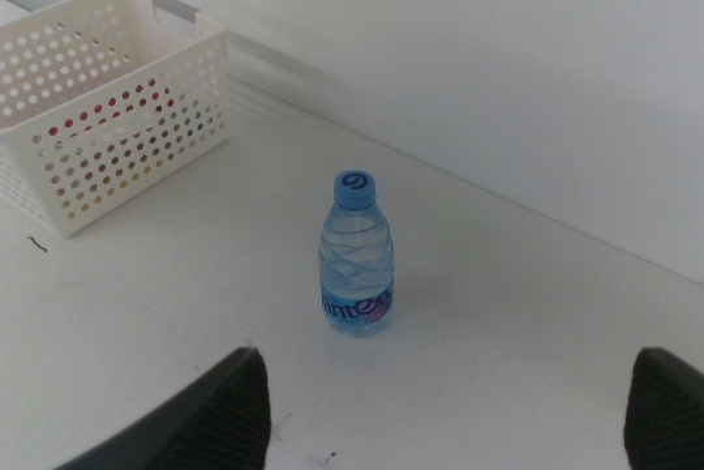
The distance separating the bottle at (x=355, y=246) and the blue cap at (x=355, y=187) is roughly 2 inches.
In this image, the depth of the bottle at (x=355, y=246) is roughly 18 inches.
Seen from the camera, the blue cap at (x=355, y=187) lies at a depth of 17 inches.
